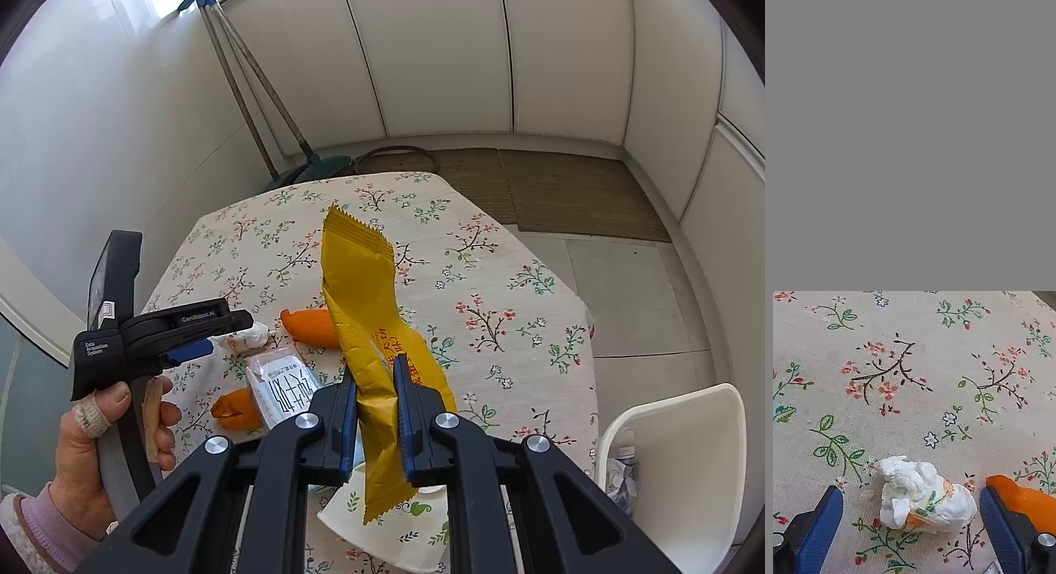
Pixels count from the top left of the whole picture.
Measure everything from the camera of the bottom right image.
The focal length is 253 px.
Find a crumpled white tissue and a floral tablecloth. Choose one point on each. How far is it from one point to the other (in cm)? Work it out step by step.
Crumpled white tissue: pixel (925, 502), depth ≈ 11.8 cm
Floral tablecloth: pixel (791, 345), depth ≈ 14.3 cm
Difference in the image plane ≈ 12.3 cm
Depth difference = 14.3 − 11.8 = 2.5 cm
Straight-line distance = √(difference in the image plane² + depth difference²) = √(12.3² + 2.5²) = 12.6 cm
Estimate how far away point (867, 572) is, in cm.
12.2
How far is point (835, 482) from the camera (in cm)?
13.2
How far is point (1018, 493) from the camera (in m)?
0.144
